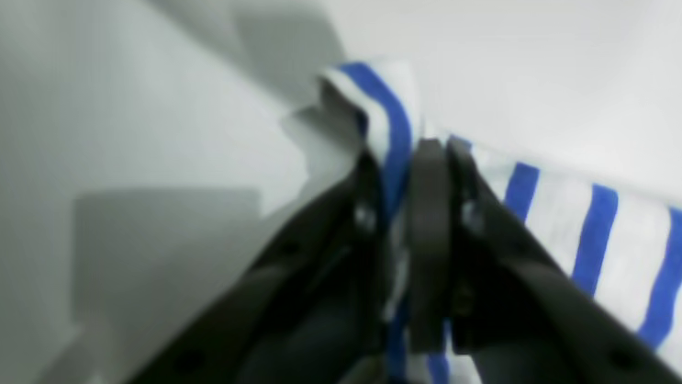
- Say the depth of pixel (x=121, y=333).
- 13.2cm
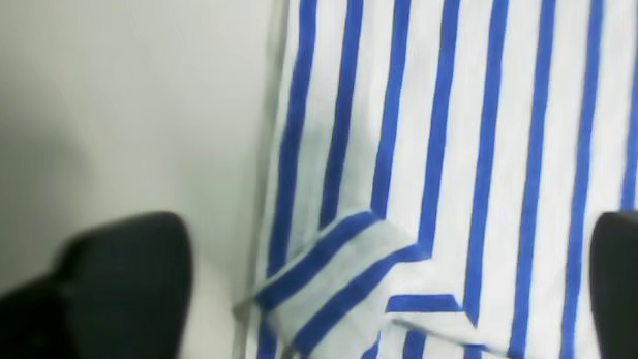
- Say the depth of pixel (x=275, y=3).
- 21.0cm
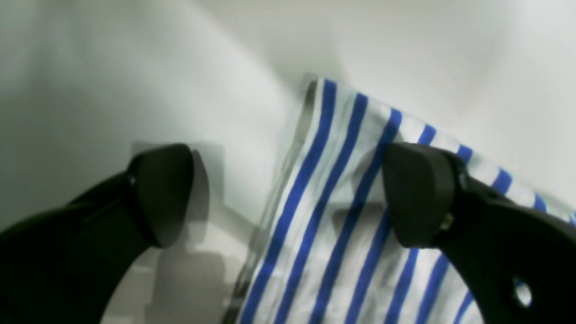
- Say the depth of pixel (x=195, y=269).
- 12.0cm
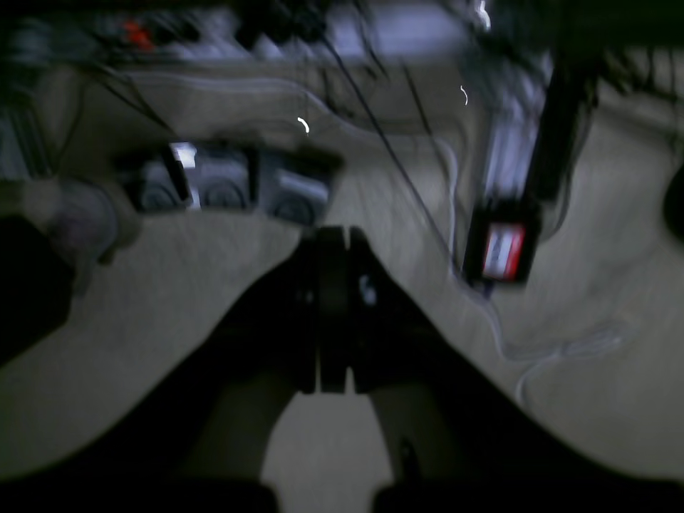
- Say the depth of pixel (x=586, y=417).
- 86.8cm
